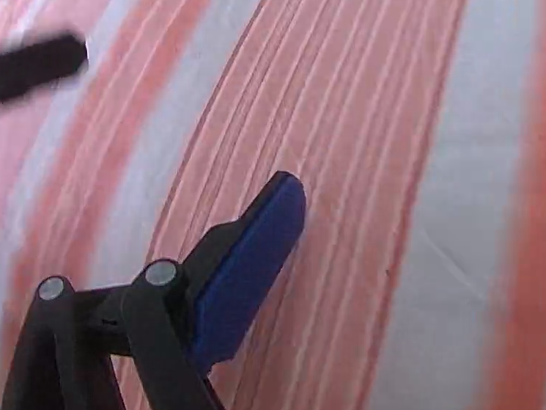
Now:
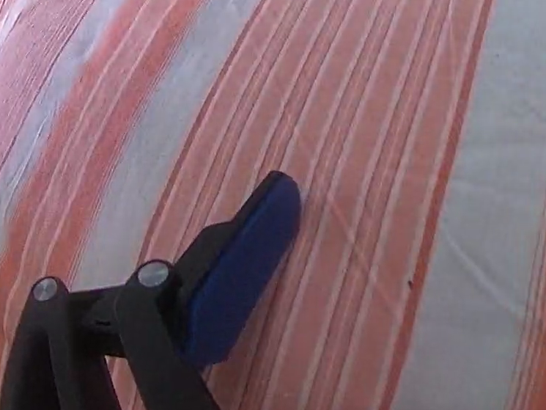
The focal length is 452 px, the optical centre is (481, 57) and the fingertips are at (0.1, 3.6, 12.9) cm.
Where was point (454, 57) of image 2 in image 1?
[427, 64]
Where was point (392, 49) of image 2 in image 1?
[372, 58]
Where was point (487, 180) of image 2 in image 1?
[456, 178]
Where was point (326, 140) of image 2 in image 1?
[312, 145]
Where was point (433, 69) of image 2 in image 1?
[408, 76]
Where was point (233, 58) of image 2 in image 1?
[228, 69]
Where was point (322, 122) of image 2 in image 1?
[308, 128]
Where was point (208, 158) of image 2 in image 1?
[207, 163]
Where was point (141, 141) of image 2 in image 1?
[146, 149]
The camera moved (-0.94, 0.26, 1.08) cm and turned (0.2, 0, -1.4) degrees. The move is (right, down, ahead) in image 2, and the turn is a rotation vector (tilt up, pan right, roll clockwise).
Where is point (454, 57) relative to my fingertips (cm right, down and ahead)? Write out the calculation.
Same point in image 1: (427, 64)
Lens distortion: small
With the camera's turn undone = (427, 64) rotated by (-0.2, 0, 1.4) degrees = (427, 64)
Disparity in x = 427 − 454 = -27 px
Pixels from centre = 427 − 481 = -54 px
Depth = (focal length × move right − pixels from centre × move ahead) ÷ disparity = (452 × (-0.94) − (-54) × 1.08) ÷ (-27) = (-424.88 − (-58.32)) ÷ (-27) = -366.56 ÷ (-27) = 13.6 cm
Right of the camera = (x − centre x) × depth ÷ focal length = (454 − 481) × 13.6 ÷ 452 = -0.8 cm
Down from the camera = (y − centre y) × depth ÷ focal length = (57 − 57) × 13.6 ÷ 452 = 0.0 cm
From the fingertips = (right, down, depth) − fingertips = (-0.8, 0.0, 13.6) − (0.1, 3.6, 12.9) = (-0.9, -3.6, 0.7) cm
Would the fingertips close on that exact spot? no
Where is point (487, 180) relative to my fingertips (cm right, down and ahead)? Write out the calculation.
Same point in image 1: (456, 178)
Lens distortion: small
With the camera's turn undone = (456, 178) rotated by (-0.2, 0, 1.4) degrees = (453, 179)
Disparity in x = 453 − 487 = -34 px
Pixels from centre = 453 − 481 = -28 px
Depth = (focal length × move right − pixels from centre × move ahead) ÷ disparity = (452 × (-0.94) − (-28) × 1.08) ÷ (-34) = (-424.88 − (-30.24)) ÷ (-34) = -394.64 ÷ (-34) = 11.6 cm
Right of the camera = (x − centre x) × depth ÷ focal length = (487 − 481) × 11.6 ÷ 452 = 0.2 cm
Down from the camera = (y − centre y) × depth ÷ focal length = (180 − 57) × 11.6 ÷ 452 = 3.2 cm
From the fingertips = (right, down, depth) − fingertips = (0.2, 3.2, 11.6) − (0.1, 3.6, 12.9) = (0.1, -0.4, -1.3) cm
Would the fingertips close on that exact spot? yes
